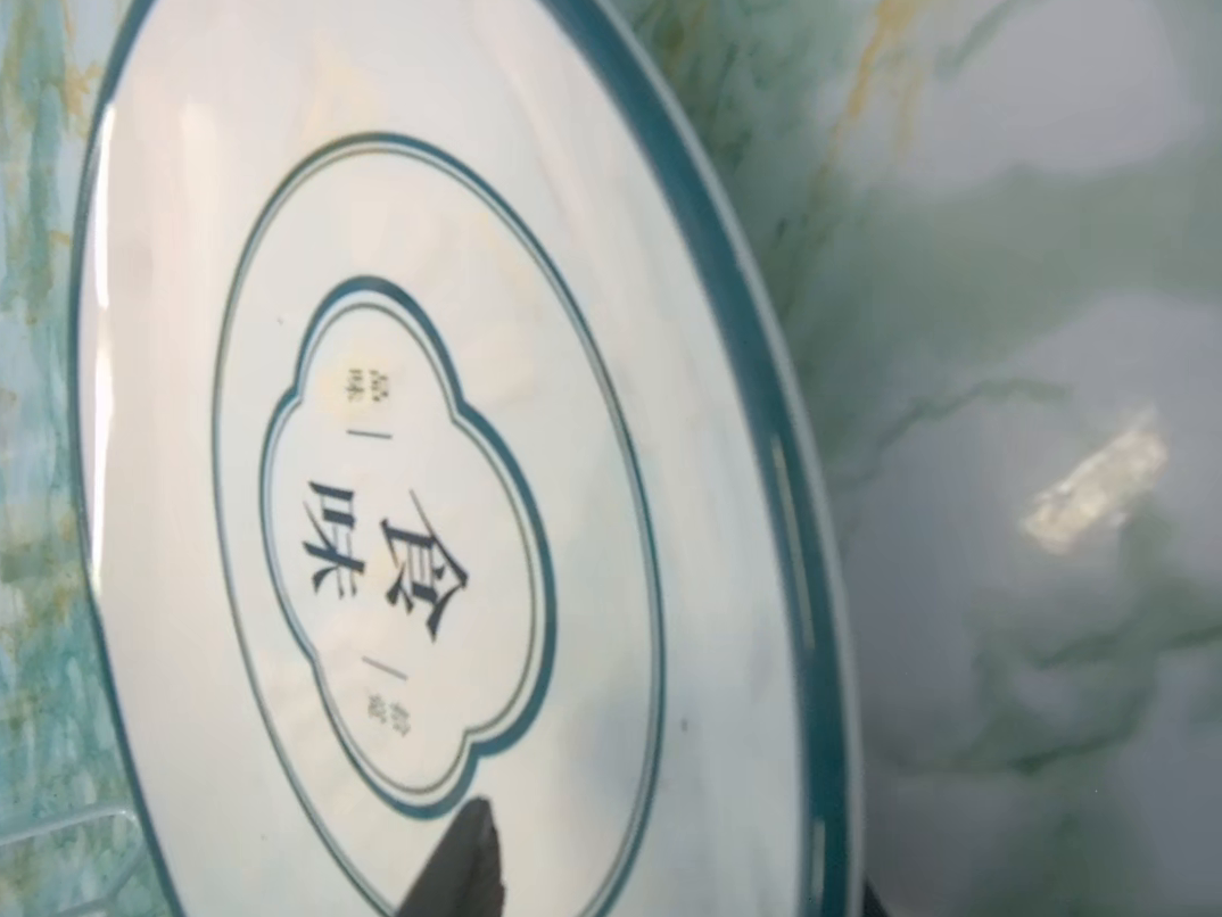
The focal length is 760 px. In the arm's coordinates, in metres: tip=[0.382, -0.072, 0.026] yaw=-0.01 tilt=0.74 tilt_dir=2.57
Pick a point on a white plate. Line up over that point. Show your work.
White plate: pixel (452, 481)
Spot straight below the gripper: (648, 814)
Gap right in the picture: about -0.039 m
Gap up in the picture: about 0.036 m
Picture right, in the arm's axes = (cos(yaw), sin(yaw)) = (cos(-0.01), sin(-0.01)) = (1.000, -0.010)
Picture up, in the arm's axes = (-sin(yaw), cos(yaw)) = (0.010, 1.000)
Move = gap right * picture right + gap up * picture up = -0.039 * (1.000, -0.010) + 0.036 * (0.010, 1.000) = (-0.039, 0.036) m
Target = tip + move = (0.382, -0.072) + (-0.039, 0.036) = (0.343, -0.036) m
Distance to move = sqrt((-0.039)^2 + 0.036^2) = 0.053 m
Lined up to begin with (within 0.02 m)? 0.053 >= 0.02, so no
